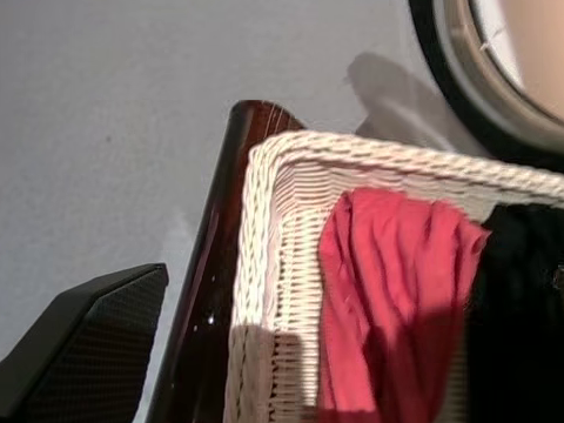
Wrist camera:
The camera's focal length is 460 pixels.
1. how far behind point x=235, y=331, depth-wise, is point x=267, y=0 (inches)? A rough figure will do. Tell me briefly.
Close to 23 inches.
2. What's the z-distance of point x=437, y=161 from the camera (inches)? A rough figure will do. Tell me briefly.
Point x=437, y=161 sits about 12 inches away.
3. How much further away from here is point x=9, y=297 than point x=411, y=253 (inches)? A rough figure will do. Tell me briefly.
About 12 inches.
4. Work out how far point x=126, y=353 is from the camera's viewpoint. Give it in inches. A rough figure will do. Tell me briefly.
Roughly 4 inches from the viewpoint.
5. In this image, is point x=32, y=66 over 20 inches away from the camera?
Yep
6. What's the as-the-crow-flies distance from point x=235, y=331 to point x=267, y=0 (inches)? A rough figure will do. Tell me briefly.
They're about 29 inches apart.
